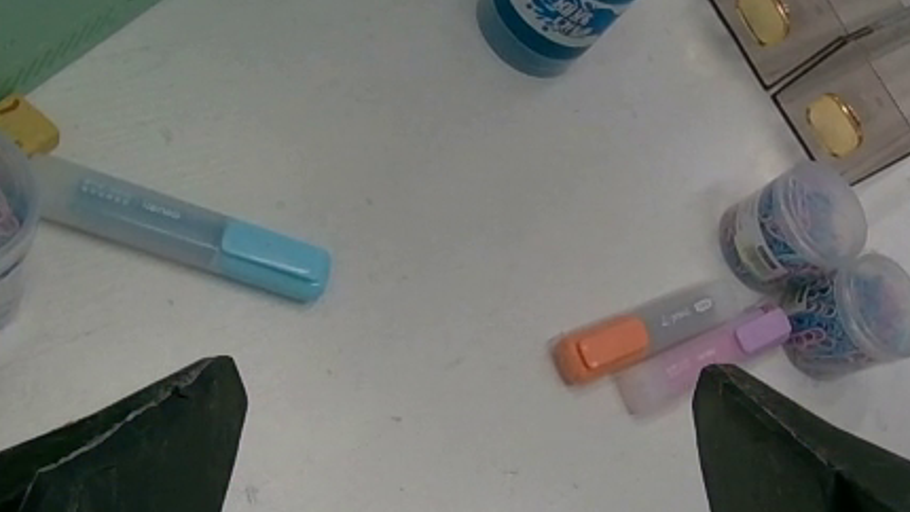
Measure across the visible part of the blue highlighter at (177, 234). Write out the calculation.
Real size ~ 2.3 cm
Edges: (169, 259), (188, 203)
Size in the image = sqrt((188 - 169)**2 + (259 - 203)**2) = 59 px
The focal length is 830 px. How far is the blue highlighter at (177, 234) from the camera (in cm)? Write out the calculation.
Depth = focal length * real size / size in the image = 830 * 2.3 / 59 = 32.4 cm
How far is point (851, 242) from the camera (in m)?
0.45
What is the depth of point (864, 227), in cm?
45.2
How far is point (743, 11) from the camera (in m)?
0.53
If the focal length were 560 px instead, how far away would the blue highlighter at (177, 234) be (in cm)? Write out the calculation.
Depth = focal length * real size / size in the image = 560 * 2.3 / 59 = 21.8 cm
